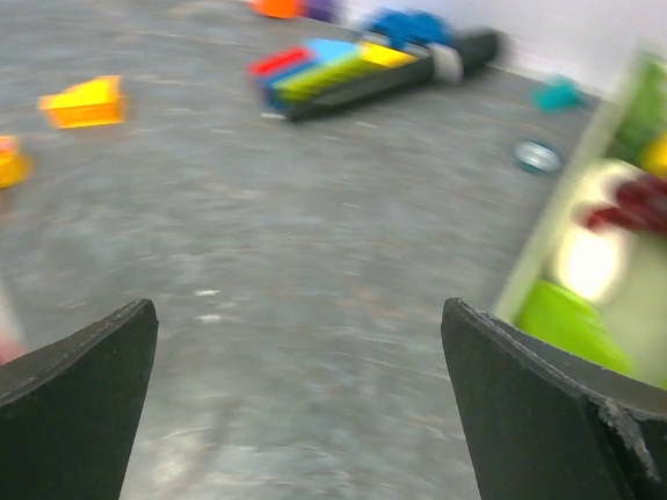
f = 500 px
the spot at 188,84 depth estimate: 21.4 inches.
the spot at 555,464 camera distance: 3.4 inches.
the spot at 464,453 vs the spot at 273,135 closest: The spot at 464,453.
depth of the spot at 454,70: 19.9 inches.
d(the spot at 555,464, the spot at 464,453): 12.5 inches.
depth at the spot at 534,306: 14.9 inches.
spatial distance the spot at 28,152 to the spot at 534,306: 19.9 inches.
